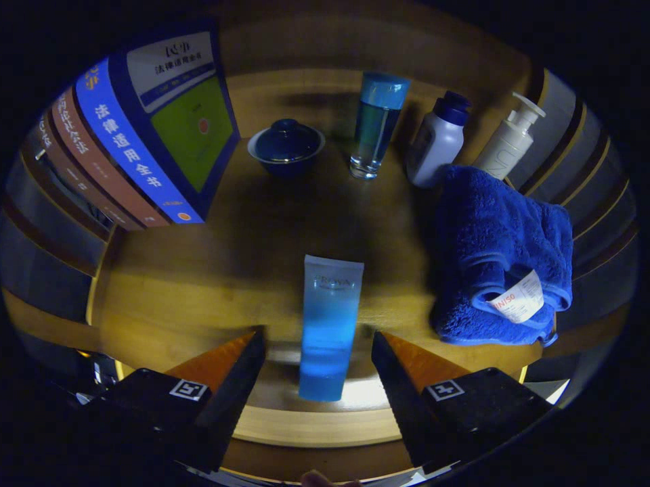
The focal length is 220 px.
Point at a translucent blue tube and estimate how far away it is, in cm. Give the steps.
Position in the image: (327, 326)
Opposite edges: (302, 327), (355, 333)
Span in pixels = √((355 − 302)² + (333 − 327)²) = 53 px
Physical span ≈ 3.5 cm
Depth = focal length × physical span / span in pixels = 220 × 3.5 / 53 = 14.5 cm
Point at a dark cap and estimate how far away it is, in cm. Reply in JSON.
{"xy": [451, 108], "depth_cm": 12.5}
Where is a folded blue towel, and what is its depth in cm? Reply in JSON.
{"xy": [502, 260], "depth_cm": 11.0}
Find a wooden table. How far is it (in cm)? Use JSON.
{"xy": [187, 284], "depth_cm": 17.6}
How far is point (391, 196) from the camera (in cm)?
22.2
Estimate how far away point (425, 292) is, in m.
0.18
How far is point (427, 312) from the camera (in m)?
0.17
